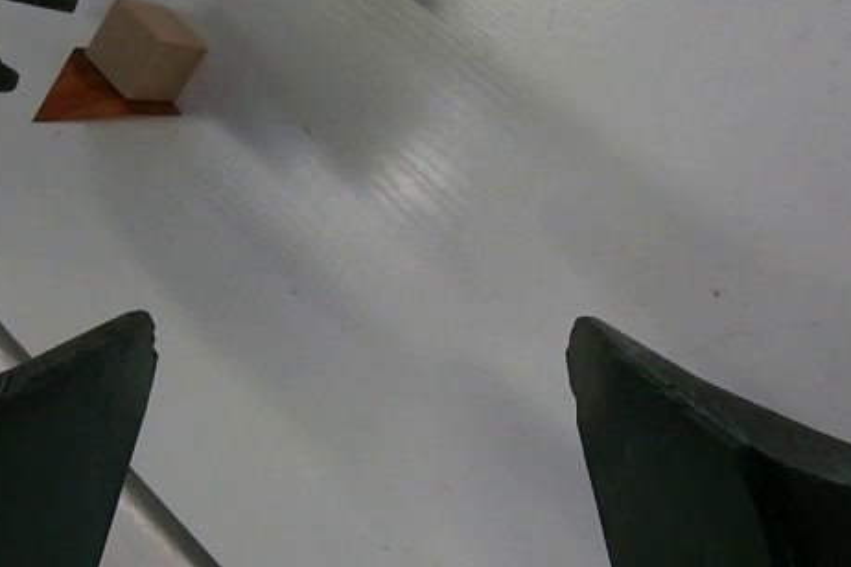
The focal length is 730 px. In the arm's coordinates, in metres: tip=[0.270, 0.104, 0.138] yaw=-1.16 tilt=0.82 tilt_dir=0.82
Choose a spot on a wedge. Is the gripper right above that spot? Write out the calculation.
Wedge: at (85, 96)
Where the gripper would land: (511, 247)
Offset right in the image ≈ -0.178 m
Offset up in the image ≈ 0.058 m
Image right, in the arm's axes = (cos(yaw), sin(yaw)) = (cos(-1.16), sin(-1.16)) = (0.399, -0.917)
Image up, in the arm's axes = (-sin(yaw), cos(yaw)) = (0.917, 0.399)
Move = offset right × image right + offset up × image up = -0.178 × (0.399, -0.917) + 0.058 × (0.917, 0.399) = (-0.018, 0.186) m
Goal = tip + move = (0.270, 0.104) + (-0.018, 0.186) = (0.252, 0.290) m
Distance to move = √((-0.018)² + 0.186²) = 0.187 m
Lined up (within 0.02 m)? 0.187 ≥ 0.02, so no
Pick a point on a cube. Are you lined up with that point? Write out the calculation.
Cube: at (146, 48)
Where the gripper would land: (511, 247)
Offset right in the image ≈ -0.139 m
Offset up in the image ≈ 0.075 m
Image right, in the arm's axes = (cos(yaw), sin(yaw)) = (cos(-1.16), sin(-1.16)) = (0.399, -0.917)
Image up, in the arm's axes = (-sin(yaw), cos(yaw)) = (0.917, 0.399)
Move = offset right × image right + offset up × image up = -0.139 × (0.399, -0.917) + 0.075 × (0.917, 0.399) = (0.013, 0.157) m
Goal = tip + move = (0.270, 0.104) + (0.013, 0.157) = (0.283, 0.261) m
Distance to move = √(0.013² + 0.157²) = 0.158 m
Lined up (within 0.02 m)? 0.158 ≥ 0.02, so no
